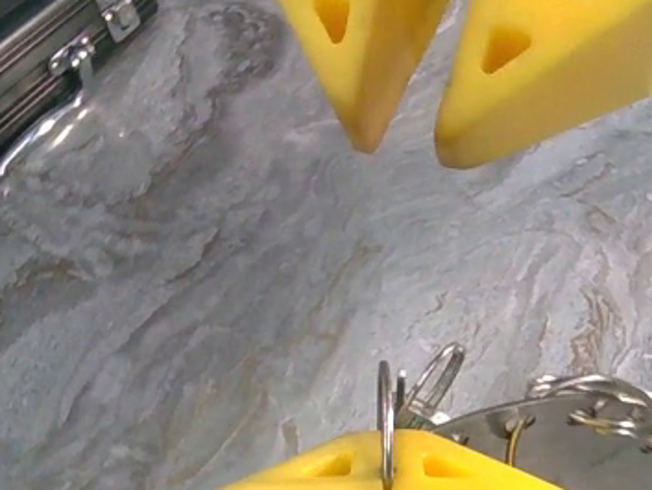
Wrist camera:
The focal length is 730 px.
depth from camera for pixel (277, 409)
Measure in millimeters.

Estimated at 305 millimeters.

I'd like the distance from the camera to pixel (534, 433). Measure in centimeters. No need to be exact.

I'd estimate 27 centimeters.

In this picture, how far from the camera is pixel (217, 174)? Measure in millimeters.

It's about 411 millimeters away.

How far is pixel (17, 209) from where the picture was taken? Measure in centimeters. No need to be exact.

Close to 42 centimeters.

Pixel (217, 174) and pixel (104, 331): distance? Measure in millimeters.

Estimated: 109 millimeters.

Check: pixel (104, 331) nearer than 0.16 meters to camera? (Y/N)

N

